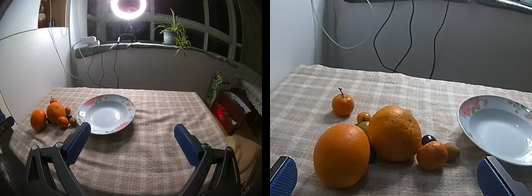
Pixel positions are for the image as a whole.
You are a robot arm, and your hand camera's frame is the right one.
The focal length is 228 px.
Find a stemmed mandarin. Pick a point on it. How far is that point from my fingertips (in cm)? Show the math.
Where the fingertips would meet: pixel (387, 152), depth ≈ 13.1 cm
Stemmed mandarin: pixel (342, 104), depth ≈ 35.7 cm
Forward = object depth - fingertip depth = 35.7 - 13.1 = 22.6 cm
Right of the fingertips ≈ -7.1 cm
Down from the fingertips ≈ -1.7 cm
Distance = sqrt(forward^2 + right^2 + down^2) = sqrt(22.6^2 + (-7.1)^2 + (-1.7)^2) = 23.7 cm
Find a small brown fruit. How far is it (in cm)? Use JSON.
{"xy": [452, 151], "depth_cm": 28.8}
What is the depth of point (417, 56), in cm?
75.3
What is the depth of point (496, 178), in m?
0.086
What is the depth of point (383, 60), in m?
0.761
